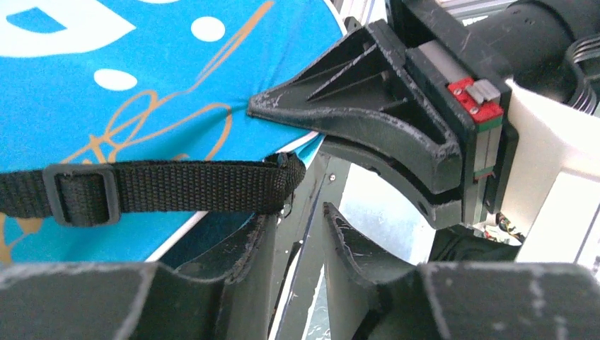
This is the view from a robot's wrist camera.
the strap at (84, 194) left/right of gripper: left
